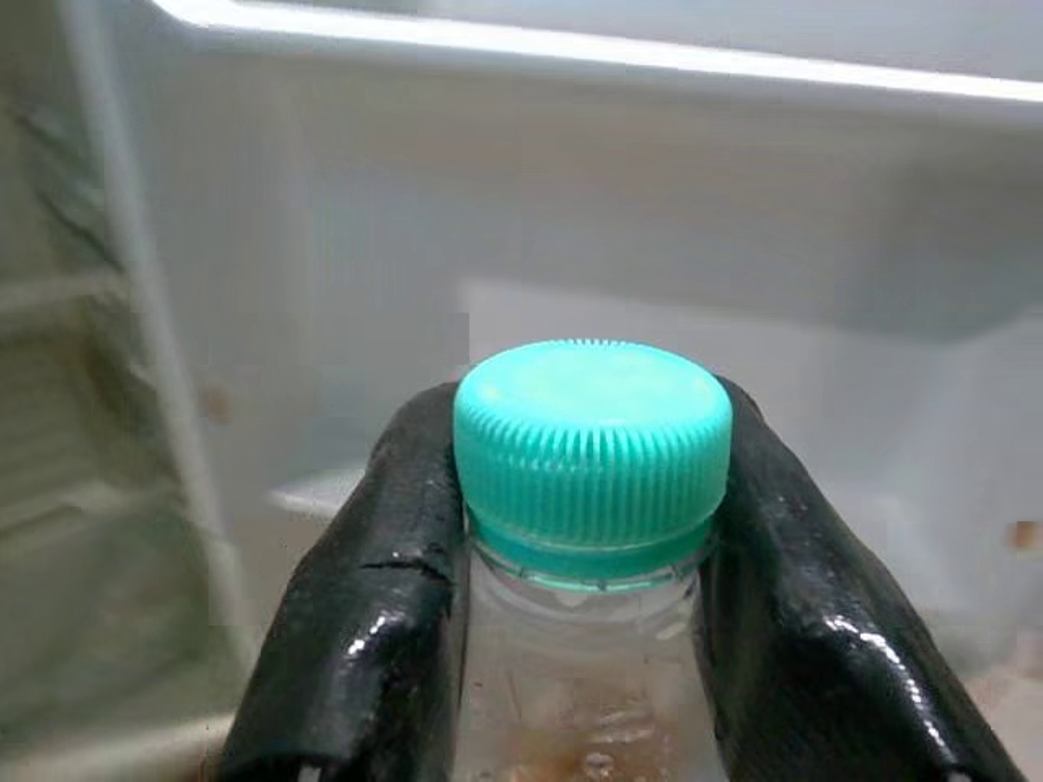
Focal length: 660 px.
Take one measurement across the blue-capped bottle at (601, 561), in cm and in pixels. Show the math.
Physical size ≈ 2.4 cm
Opposite edges: (473, 561), (699, 561)
Size in the image = 699 - 473 = 226 px
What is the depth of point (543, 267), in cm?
29.0
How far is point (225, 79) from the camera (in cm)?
20.3
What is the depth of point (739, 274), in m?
0.278
